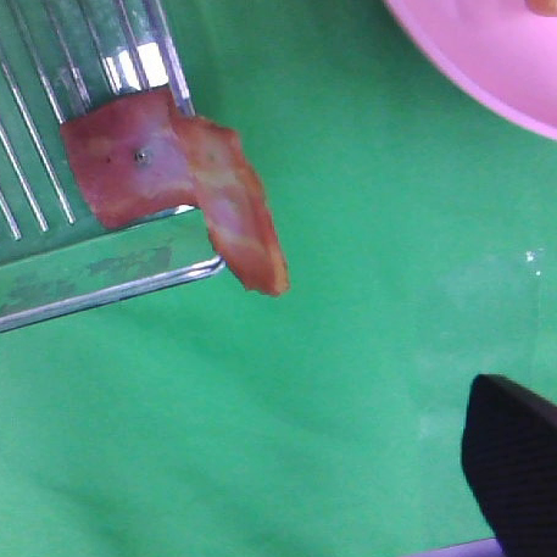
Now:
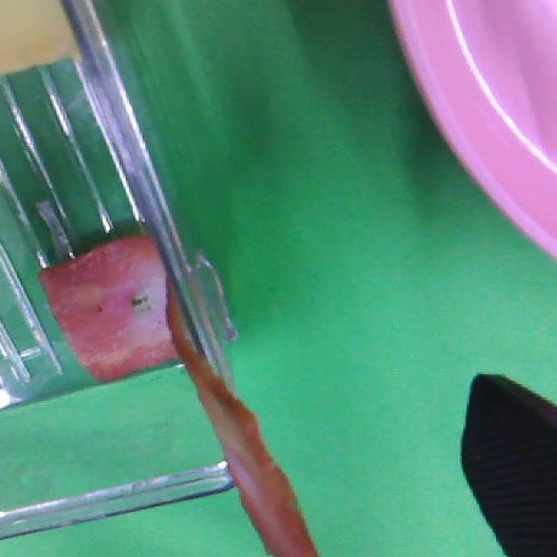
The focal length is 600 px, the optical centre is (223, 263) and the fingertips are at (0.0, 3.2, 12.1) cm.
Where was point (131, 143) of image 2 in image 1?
out of view
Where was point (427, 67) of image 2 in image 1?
out of view
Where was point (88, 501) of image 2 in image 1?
[105, 293]
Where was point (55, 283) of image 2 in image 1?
[72, 134]
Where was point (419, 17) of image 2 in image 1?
out of view
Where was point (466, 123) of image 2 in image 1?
out of view
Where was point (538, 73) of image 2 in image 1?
out of view
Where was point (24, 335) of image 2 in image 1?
[44, 189]
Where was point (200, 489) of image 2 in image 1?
[194, 278]
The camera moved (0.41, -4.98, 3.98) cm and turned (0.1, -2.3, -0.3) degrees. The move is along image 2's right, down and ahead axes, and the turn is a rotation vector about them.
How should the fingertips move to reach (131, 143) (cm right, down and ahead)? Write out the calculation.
In image 1: out of view, so can't triangulate
Depth by eye ≈ 11.6 cm
Right of the camera = (x − centre x) × depth ÷ focal length = (131 − 223) × 11.6 ÷ 600 = -1.8 cm
Down from the camera = (y − centre y) × depth ÷ focal length = (143 − 263) × 11.6 ÷ 600 = -2.3 cm
Offset = (right, down, depth) − fingertips = (-1.8, -2.3, 11.6) − (0.0, 3.2, 12.1) = (-1.8, -5.5, -0.5) cm
Between the fingers? no
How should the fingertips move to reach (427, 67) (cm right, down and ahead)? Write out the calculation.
In image 1: out of view, so can't triangulate
Depth by eye ≈ 12.4 cm
Right of the camera = (x − centre x) × depth ÷ focal length = (427 − 223) × 12.4 ÷ 600 = 4.2 cm
Down from the camera = (y − centre y) × depth ÷ focal length = (67 − 263) × 12.4 ÷ 600 = -4.1 cm
Offset = (right, down, depth) − fingertips = (4.2, -4.1, 12.4) − (0.0, 3.2, 12.1) = (4.2, -7.3, 0.3) cm
Between the fingers? no
